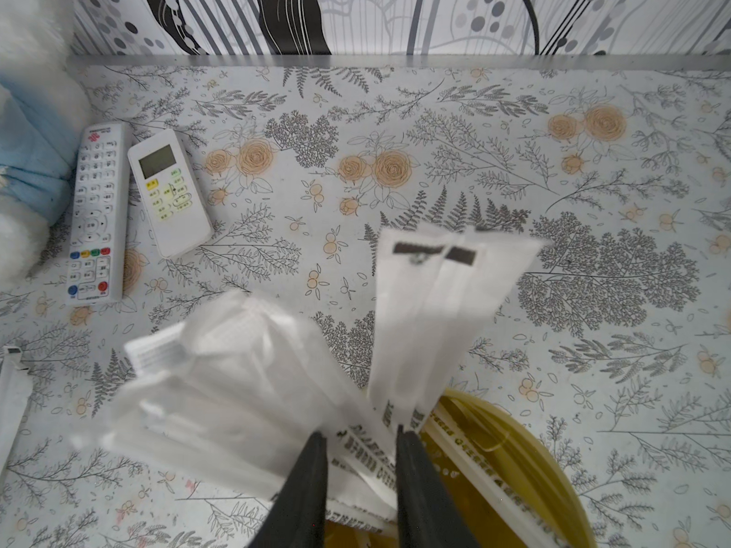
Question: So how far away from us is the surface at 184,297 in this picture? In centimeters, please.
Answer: Around 29.7 centimeters.

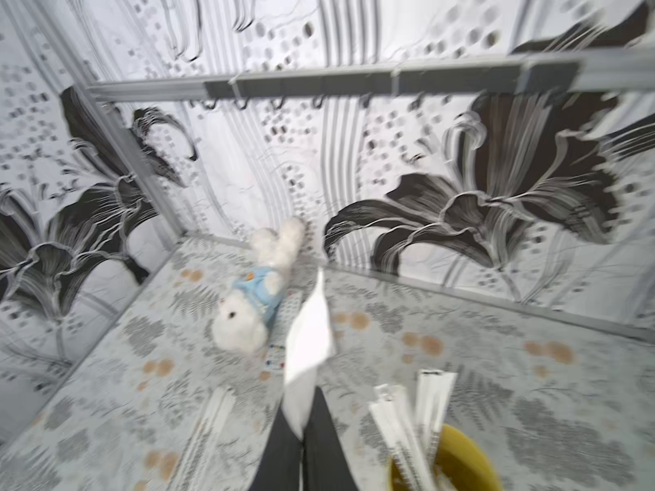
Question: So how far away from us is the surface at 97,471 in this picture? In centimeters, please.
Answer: Around 46.6 centimeters.

